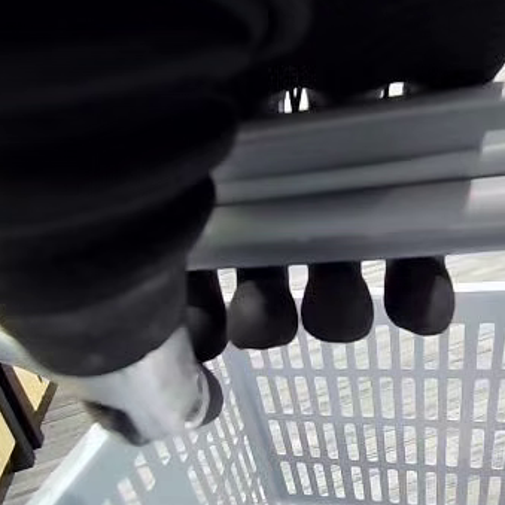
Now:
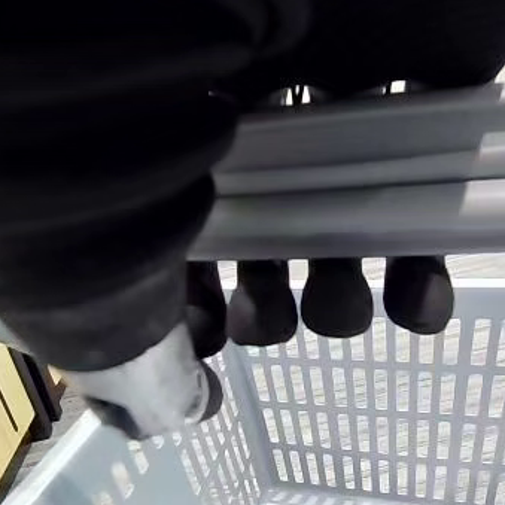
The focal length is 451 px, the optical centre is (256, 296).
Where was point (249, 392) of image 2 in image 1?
[254, 404]
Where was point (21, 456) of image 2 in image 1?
[4, 488]
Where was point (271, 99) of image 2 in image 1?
on the gripper
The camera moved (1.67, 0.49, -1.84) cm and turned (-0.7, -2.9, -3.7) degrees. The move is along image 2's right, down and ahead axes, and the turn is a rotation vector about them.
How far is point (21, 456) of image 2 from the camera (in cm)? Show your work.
Match in image 1: (4, 488)
Lens distortion: small
Corrected for the turn = (4, 488) rotated by (0.7, 2.9, 3.7) degrees = (23, 461)
Parallax in y = 461 - 456 = 5 px, too small to triangulate
Estimated depth: about 109.4 cm
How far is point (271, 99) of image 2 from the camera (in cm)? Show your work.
Match in image 1: it moves with the camera, so can't triangulate
Estimated depth: about 7.1 cm
